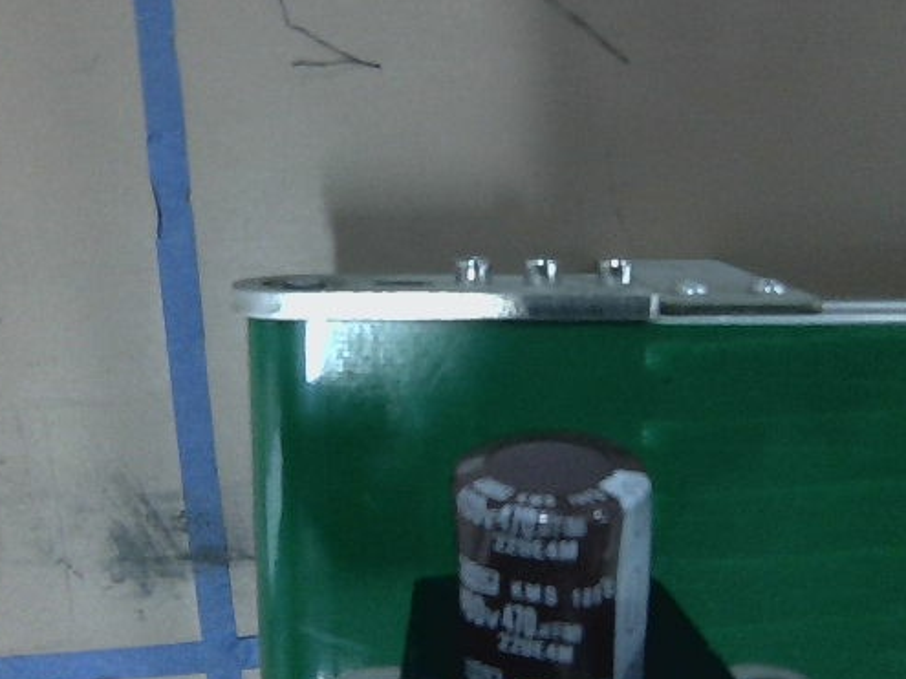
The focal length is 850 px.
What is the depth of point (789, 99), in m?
0.228
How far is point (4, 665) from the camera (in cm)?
24.5
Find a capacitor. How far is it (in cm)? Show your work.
Position in the image: (553, 509)
Endpoints: (460, 598), (647, 598)
Apparent size = 647 - 460 = 187 px
Physical size ~ 2.9 cm
Distance from the camera = focal length * physical size / apparent size = 850 * 2.9 / 187 = 13.2 cm
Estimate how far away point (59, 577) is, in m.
0.241
